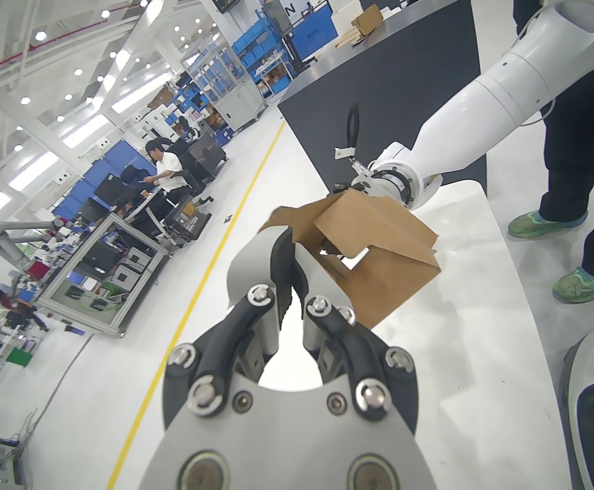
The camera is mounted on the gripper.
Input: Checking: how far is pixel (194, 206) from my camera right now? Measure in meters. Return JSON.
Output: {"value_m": 3.161}
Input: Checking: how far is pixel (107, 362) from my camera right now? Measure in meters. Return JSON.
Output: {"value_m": 2.313}
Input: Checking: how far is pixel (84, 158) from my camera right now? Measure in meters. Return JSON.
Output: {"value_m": 5.518}
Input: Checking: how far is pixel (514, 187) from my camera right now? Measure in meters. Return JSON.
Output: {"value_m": 1.071}
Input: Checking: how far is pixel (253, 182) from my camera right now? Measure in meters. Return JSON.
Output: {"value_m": 3.092}
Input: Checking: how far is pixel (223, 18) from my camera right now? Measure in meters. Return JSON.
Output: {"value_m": 5.261}
